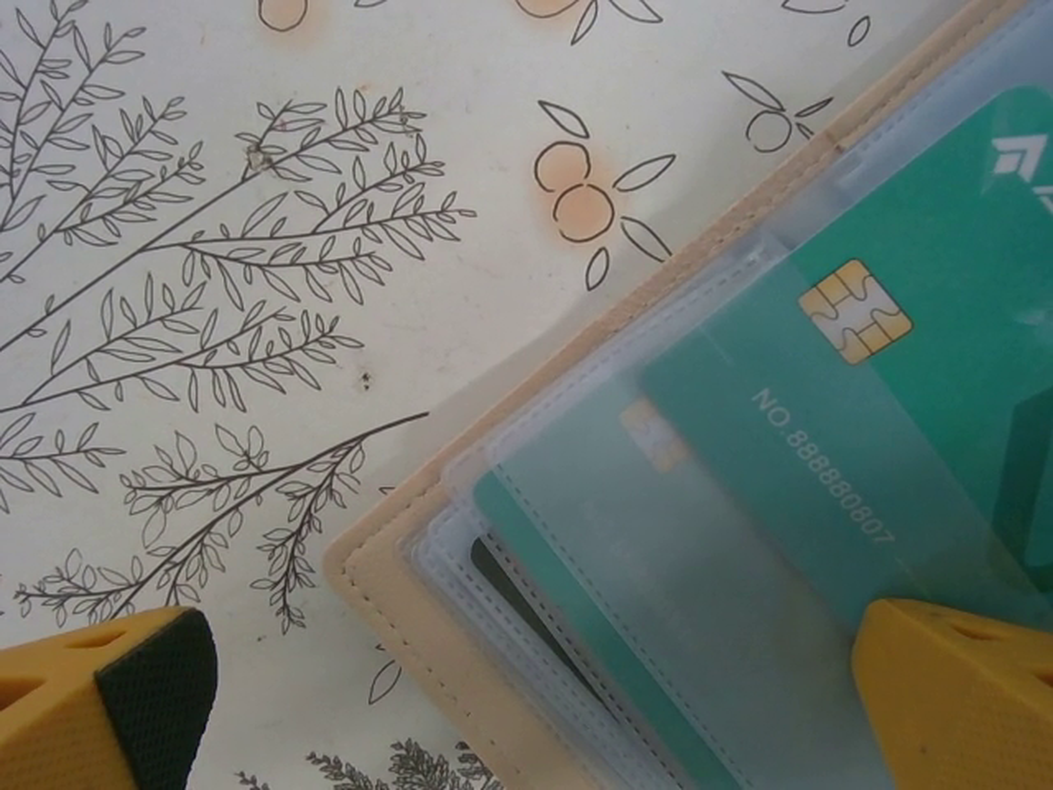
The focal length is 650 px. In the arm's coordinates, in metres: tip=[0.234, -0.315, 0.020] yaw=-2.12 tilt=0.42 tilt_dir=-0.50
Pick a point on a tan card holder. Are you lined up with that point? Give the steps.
Tan card holder: pixel (431, 614)
Spot straight below the gripper: (533, 624)
Gap right in the image: about -0.018 m
Gap up in the image: about -0.002 m
Image right, in the arm's axes = (cos(yaw), sin(yaw)) = (cos(-2.12), sin(-2.12)) = (-0.522, -0.853)
Image up, in the arm's axes = (-sin(yaw), cos(yaw)) = (0.853, -0.522)
Move = gap right * image right + gap up * image up = -0.018 * (-0.522, -0.853) + (-0.002) * (0.853, -0.522) = (0.008, 0.016) m
Goal = tip + move = (0.234, -0.315) + (0.008, 0.016) = (0.242, -0.299) m
Length of the move = sqrt(0.008^2 + 0.016^2) = 0.018 m
Lined up (within 0.02 m)? 0.018 < 0.02, so yes
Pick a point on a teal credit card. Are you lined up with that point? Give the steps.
Teal credit card: pixel (930, 353)
Spot straight below the gripper: (533, 624)
Gap right in the image: about 0.052 m
Gap up in the image: about 0.040 m
Image right, in the arm's axes = (cos(yaw), sin(yaw)) = (cos(-2.12), sin(-2.12)) = (-0.522, -0.853)
Image up, in the arm's axes = (-sin(yaw), cos(yaw)) = (0.853, -0.522)
Move = gap right * image right + gap up * image up = 0.052 * (-0.522, -0.853) + 0.040 * (0.853, -0.522) = (0.007, -0.065) m
Goal = tip + move = (0.234, -0.315) + (0.007, -0.065) = (0.241, -0.380) m
Length of the move = sqrt(0.007^2 + (-0.065)^2) = 0.065 m
Lined up (within 0.02 m)? 0.065 >= 0.02, so no
